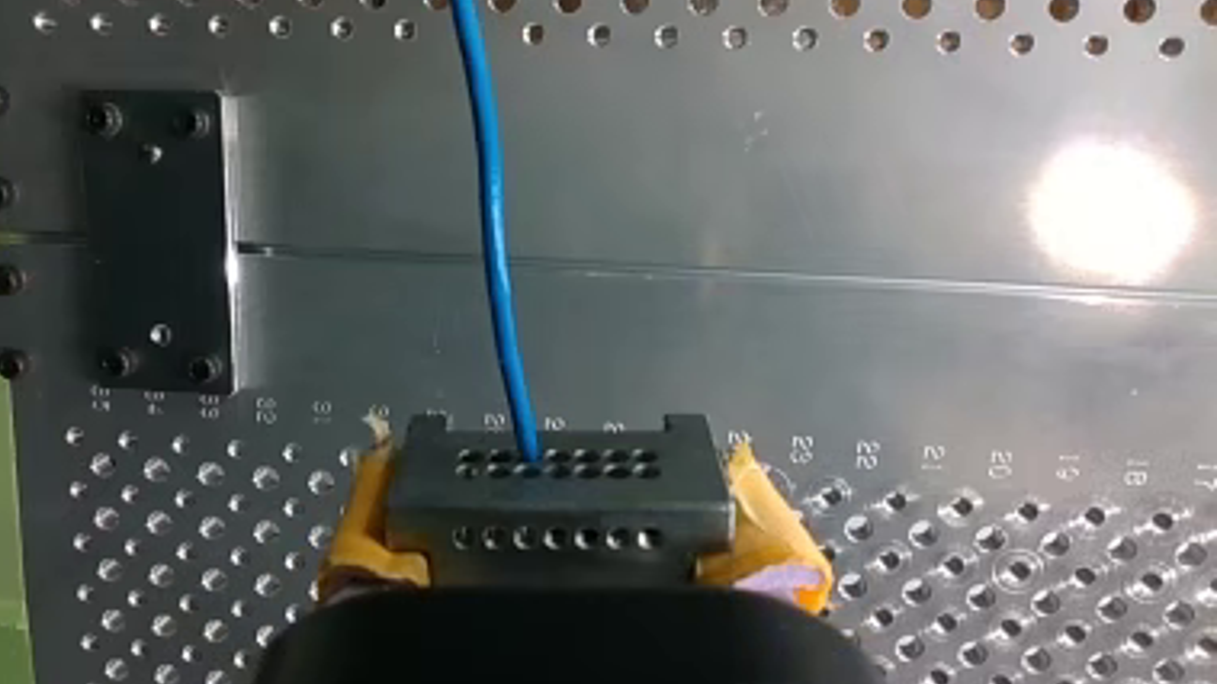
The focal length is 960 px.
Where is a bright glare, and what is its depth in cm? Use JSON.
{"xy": [1109, 203], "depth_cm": 28.2}
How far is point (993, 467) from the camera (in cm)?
30.3
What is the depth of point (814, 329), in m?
0.301
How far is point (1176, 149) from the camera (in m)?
0.276
